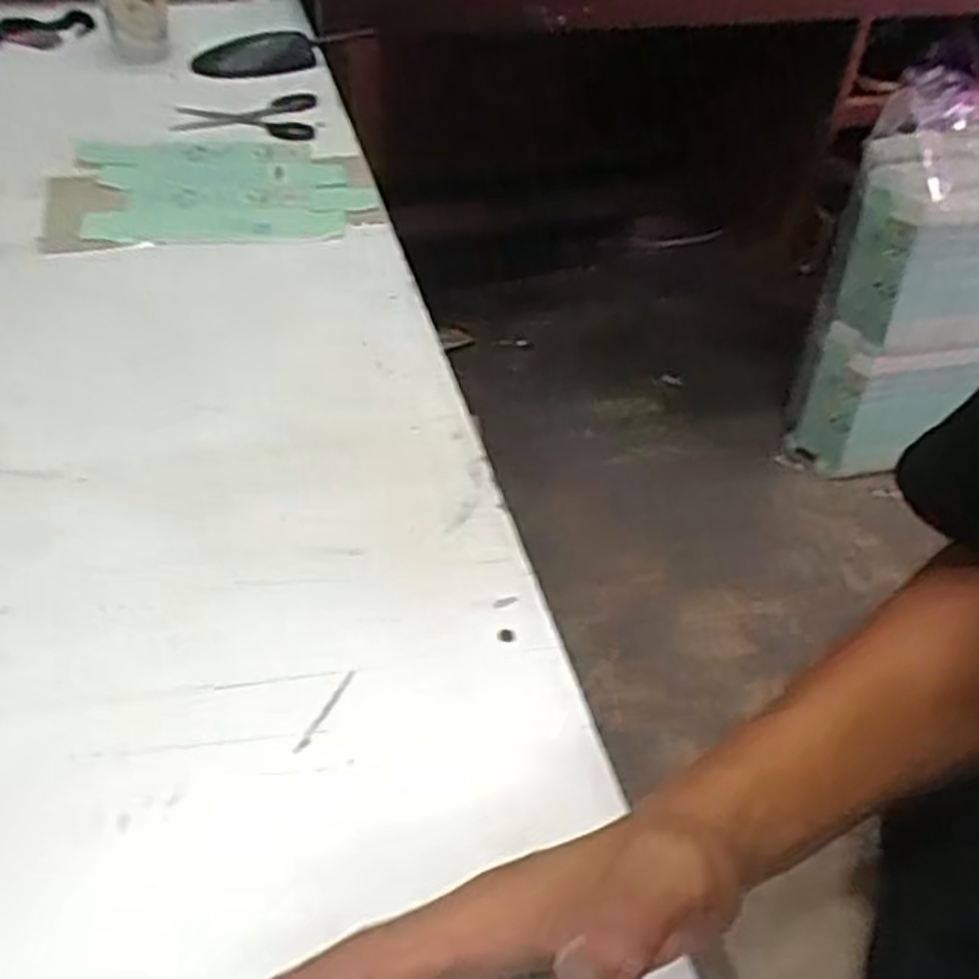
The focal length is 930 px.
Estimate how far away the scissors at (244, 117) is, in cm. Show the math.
Edges: (172, 126), (314, 126)
Physical span across the view ≈ 15.1 cm
Span in pixels = 314 − 172 = 142 px
Depth = focal length × physical span / span in pixels = 930 × 15.1 / 142 = 98.9 cm
